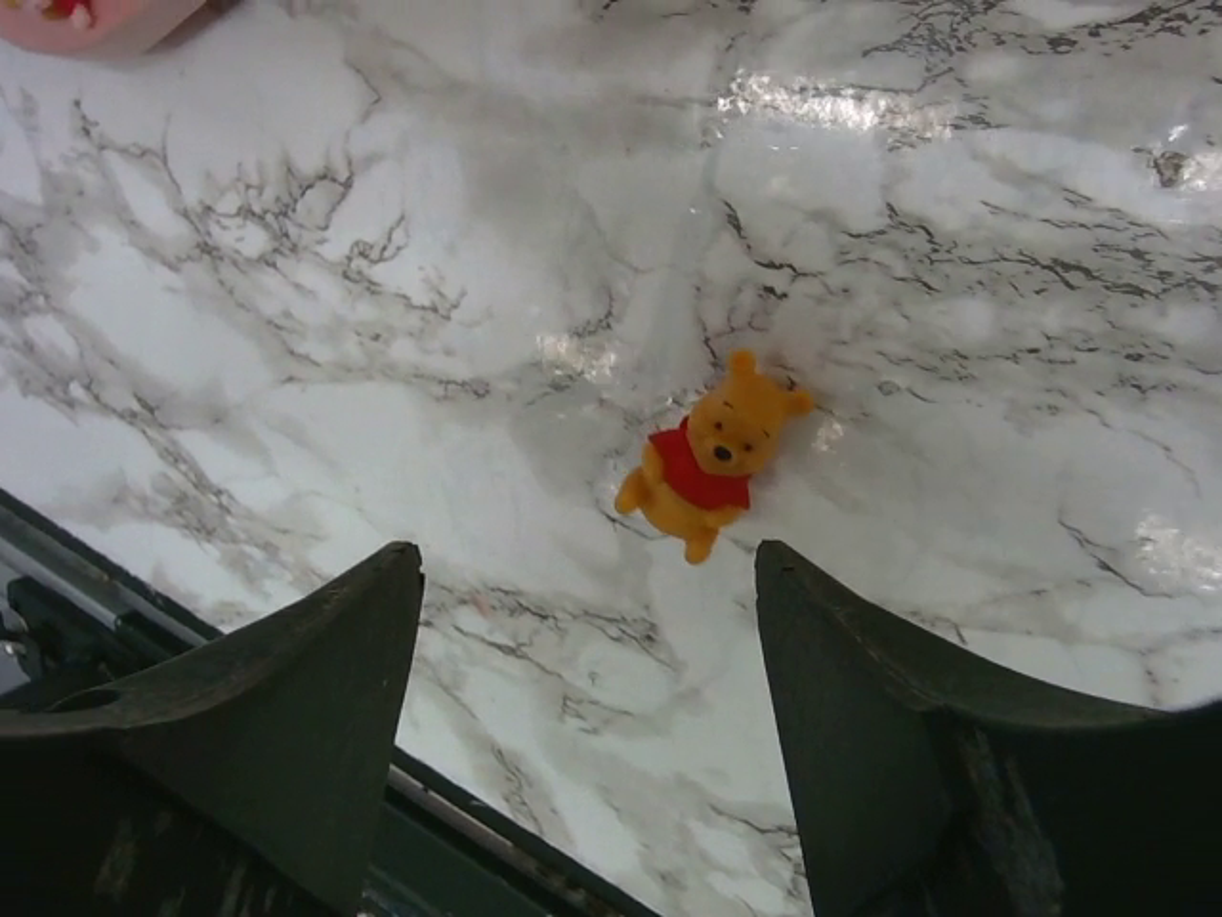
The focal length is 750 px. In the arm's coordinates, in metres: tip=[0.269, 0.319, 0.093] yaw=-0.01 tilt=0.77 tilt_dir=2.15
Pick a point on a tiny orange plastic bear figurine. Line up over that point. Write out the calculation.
Tiny orange plastic bear figurine: at (716, 455)
Going straight down, the gripper lands at: (687, 492)
Gap right in the image ≈ 0.007 m
Gap up in the image ≈ 0.010 m
Image right, in the arm's axes = (cos(yaw), sin(yaw)) = (cos(-0.01), sin(-0.01)) = (1.000, -0.010)
Image up, in the arm's axes = (-sin(yaw), cos(yaw)) = (0.010, 1.000)
Move = gap right × image right + gap up × image up = 0.007 × (1.000, -0.010) + 0.010 × (0.010, 1.000) = (0.007, 0.010) m
New position = tip + move = (0.269, 0.319) + (0.007, 0.010) = (0.276, 0.329) m
Length of the move = √(0.007² + 0.010²) = 0.012 m
Already lined up (within 0.02 m)? 0.012 < 0.02, so yes
